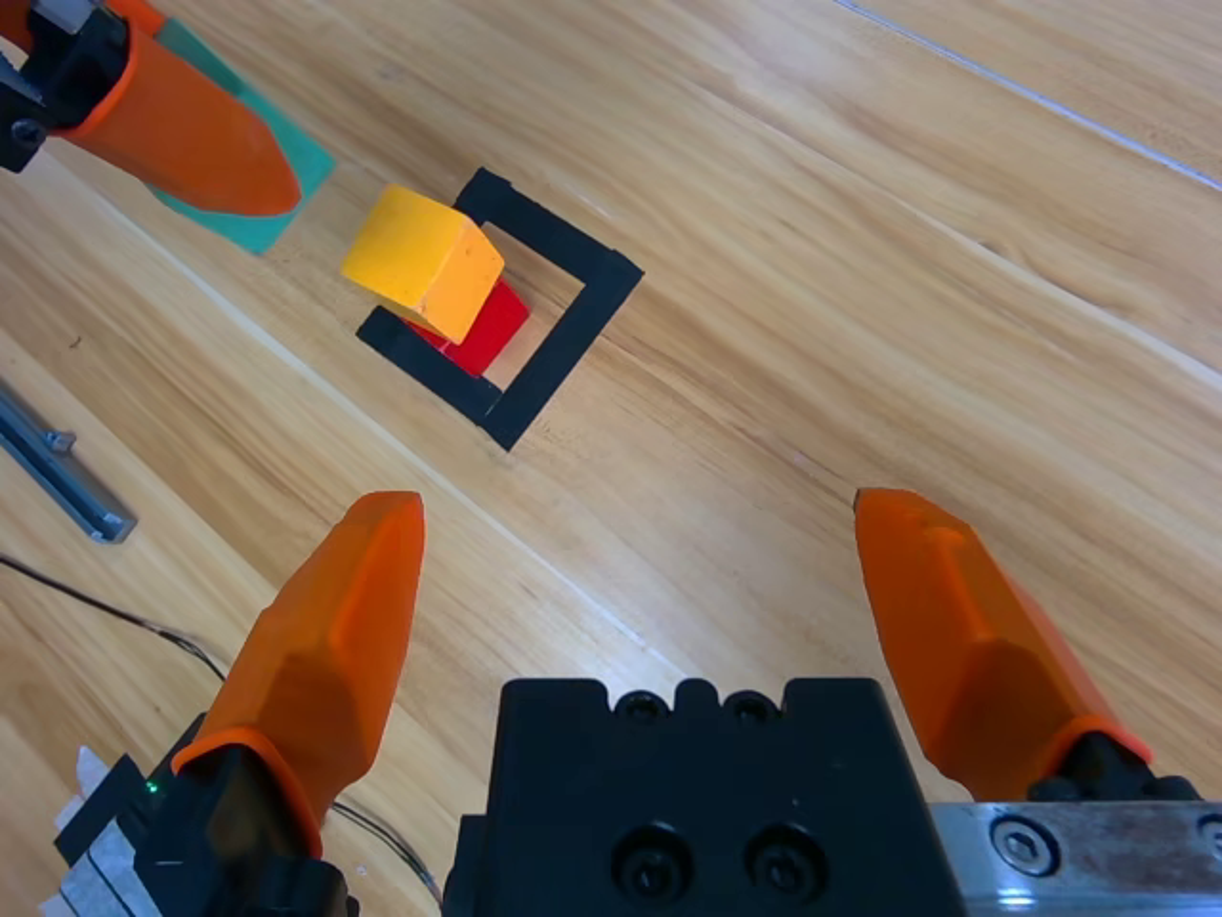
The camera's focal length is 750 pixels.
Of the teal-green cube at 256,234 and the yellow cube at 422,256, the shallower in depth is the teal-green cube.
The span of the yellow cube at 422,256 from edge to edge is 5.2 cm.
